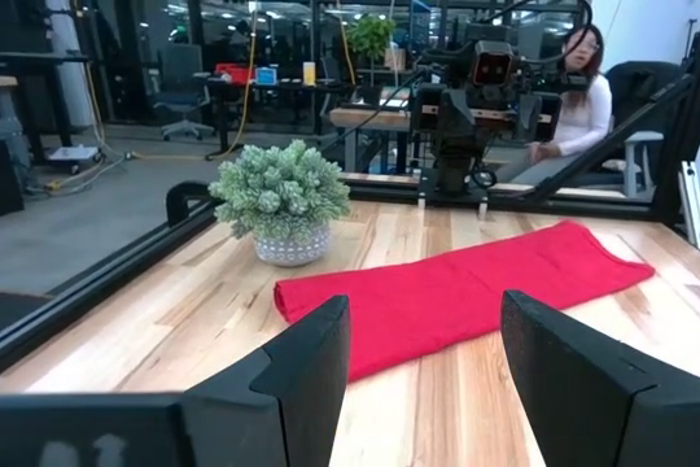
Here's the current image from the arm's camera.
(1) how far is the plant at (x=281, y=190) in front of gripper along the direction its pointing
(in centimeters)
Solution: 34.3
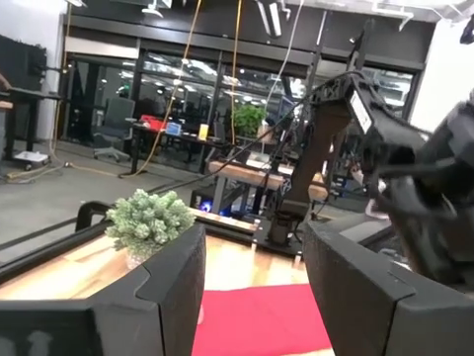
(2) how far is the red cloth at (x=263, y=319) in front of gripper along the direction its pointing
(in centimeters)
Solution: 28.6
